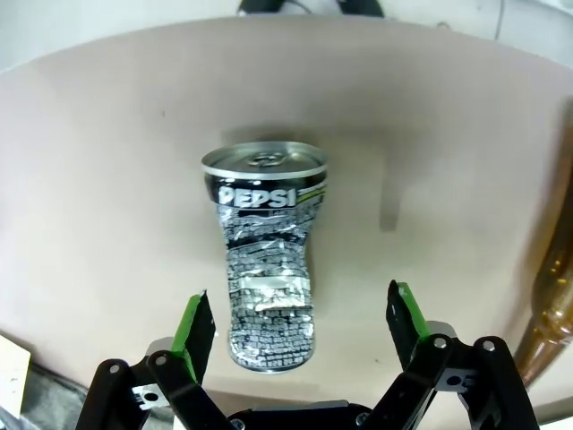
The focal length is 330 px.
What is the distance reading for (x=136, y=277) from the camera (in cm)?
20.3

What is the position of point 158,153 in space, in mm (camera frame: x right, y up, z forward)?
(-64, 37, 161)

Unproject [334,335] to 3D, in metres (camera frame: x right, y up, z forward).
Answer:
(0.035, -0.072, 0.202)

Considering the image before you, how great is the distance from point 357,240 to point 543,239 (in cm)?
11.2

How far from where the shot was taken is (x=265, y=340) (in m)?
0.145

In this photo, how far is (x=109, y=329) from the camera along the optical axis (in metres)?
0.236

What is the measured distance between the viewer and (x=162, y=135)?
0.157m

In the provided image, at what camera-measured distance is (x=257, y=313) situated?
0.468ft

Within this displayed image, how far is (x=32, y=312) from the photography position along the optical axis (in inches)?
10.57

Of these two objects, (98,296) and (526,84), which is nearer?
(526,84)

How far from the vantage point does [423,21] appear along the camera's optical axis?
11.2 cm

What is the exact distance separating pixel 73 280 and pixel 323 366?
0.665 feet

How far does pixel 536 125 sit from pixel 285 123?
0.126 m

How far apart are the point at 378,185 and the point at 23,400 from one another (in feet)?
1.633

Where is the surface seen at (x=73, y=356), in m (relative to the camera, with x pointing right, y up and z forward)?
(-0.224, -0.144, 0.284)

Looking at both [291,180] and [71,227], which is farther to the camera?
[71,227]

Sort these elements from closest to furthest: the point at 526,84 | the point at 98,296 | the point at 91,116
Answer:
the point at 526,84, the point at 91,116, the point at 98,296

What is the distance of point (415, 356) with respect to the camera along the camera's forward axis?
0.291ft

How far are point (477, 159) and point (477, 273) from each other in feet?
0.219

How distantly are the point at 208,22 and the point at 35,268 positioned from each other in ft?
0.812

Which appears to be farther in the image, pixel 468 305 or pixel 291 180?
pixel 468 305

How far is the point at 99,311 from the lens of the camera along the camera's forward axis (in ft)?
0.752

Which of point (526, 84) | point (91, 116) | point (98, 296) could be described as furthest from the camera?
point (98, 296)
